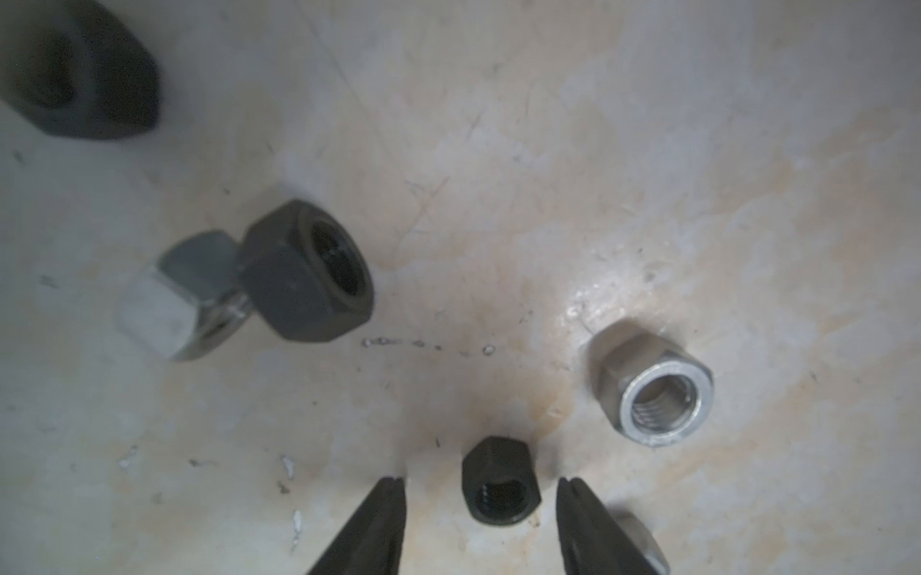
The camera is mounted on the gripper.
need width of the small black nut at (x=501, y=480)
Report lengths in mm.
20 millimeters
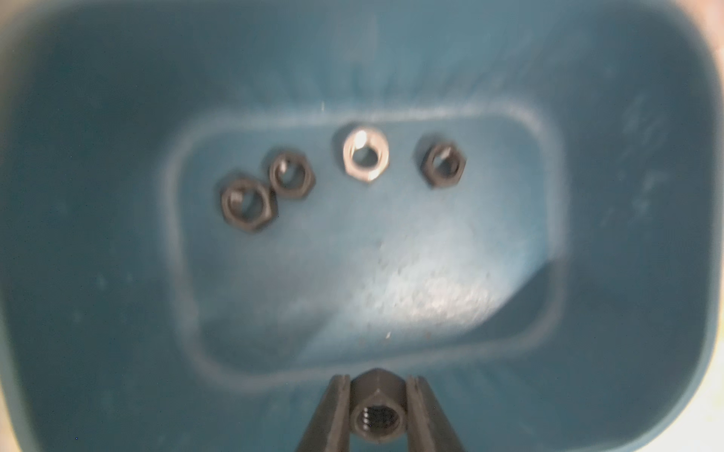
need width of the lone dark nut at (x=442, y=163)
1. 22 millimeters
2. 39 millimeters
1
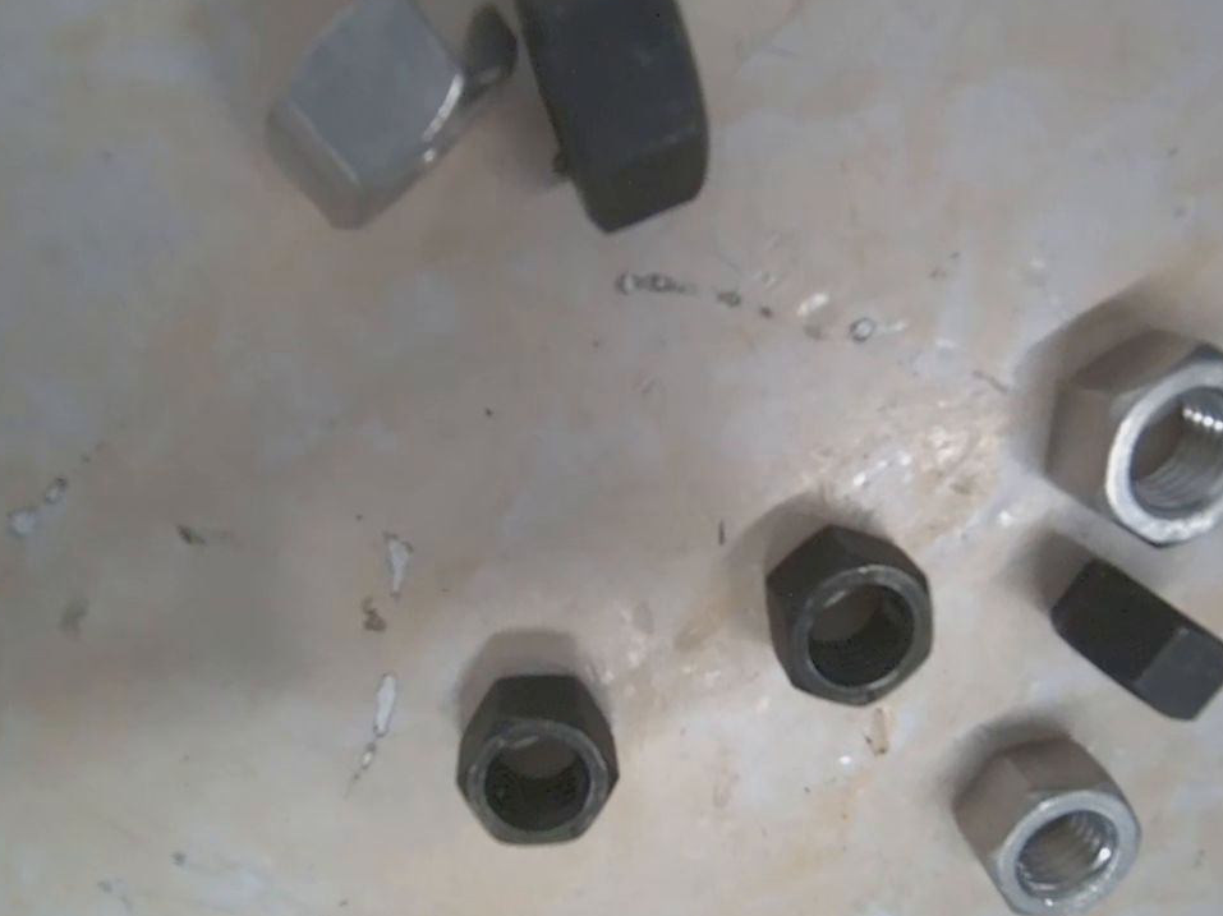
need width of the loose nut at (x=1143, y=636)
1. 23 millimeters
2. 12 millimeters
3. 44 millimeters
2
